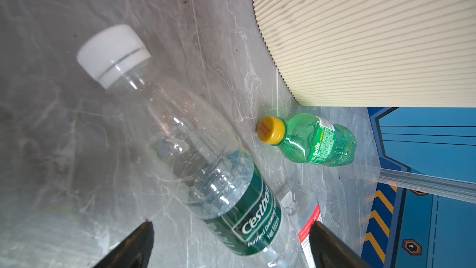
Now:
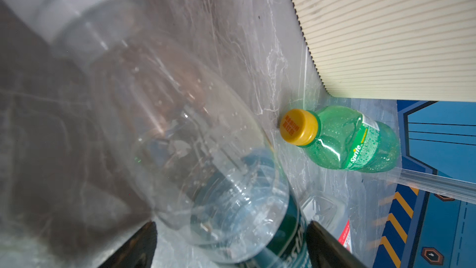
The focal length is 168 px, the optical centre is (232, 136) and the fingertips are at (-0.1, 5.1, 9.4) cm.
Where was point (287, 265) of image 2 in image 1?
[253, 223]
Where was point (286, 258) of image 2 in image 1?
[252, 218]
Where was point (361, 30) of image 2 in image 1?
[313, 57]
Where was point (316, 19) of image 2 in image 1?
[280, 49]
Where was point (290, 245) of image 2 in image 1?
[254, 208]
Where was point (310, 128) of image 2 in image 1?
[278, 130]
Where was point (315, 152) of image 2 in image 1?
[285, 149]
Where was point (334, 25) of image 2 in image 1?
[293, 54]
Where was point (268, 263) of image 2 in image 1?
[238, 219]
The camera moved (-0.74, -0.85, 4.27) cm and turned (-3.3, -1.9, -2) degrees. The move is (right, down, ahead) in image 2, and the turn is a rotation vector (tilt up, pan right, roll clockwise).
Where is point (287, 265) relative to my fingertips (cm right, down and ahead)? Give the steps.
In image 1: (253, 223)
Lens distortion: small
Without the rotation = (253, 223) rotated by (3.3, 1.9, 2) degrees = (255, 212)
Shift in y = 212 - 265 = -53 px
Pixels from centre = 212 - 136 = 76 px
Depth = (focal length × move down - pixels from centre × move ahead) / shift = (168 × (-0.85) - 76 × 4.27) / (-53) = (-142.8 - 324.52) / (-53) = -467.32 / (-53) = 8.8 cm
Right of the camera ≈ 2.9 cm
Down from the camera ≈ 6.4 cm
Offset = (right, down, depth) - fingertips = (2.9, 6.4, 8.8) - (-0.1, 5.1, 9.4) = (3.0, 1.3, -0.6) cm
Between the fingers? maybe
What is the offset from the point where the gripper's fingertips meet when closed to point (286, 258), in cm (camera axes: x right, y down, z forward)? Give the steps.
In image 1: (252, 218)
Lens distortion: small
Without the rotation = (252, 218) rotated by (3.3, 1.9, 2) degrees = (254, 207)
Shift in y = 207 - 258 = -51 px
Pixels from centre = 207 - 136 = 71 px
Depth = (focal length × move down - pixels from centre × move ahead) / shift = (168 × (-0.85) - 71 × 4.27) / (-51) = (-142.8 - 303.17) / (-51) = -445.97 / (-51) = 8.7 cm
Right of the camera ≈ 2.9 cm
Down from the camera ≈ 6.0 cm
Offset = (right, down, depth) - fingertips = (2.9, 6.0, 8.7) - (-0.1, 5.1, 9.4) = (3.0, 0.9, -0.7) cm
Between the fingers? maybe
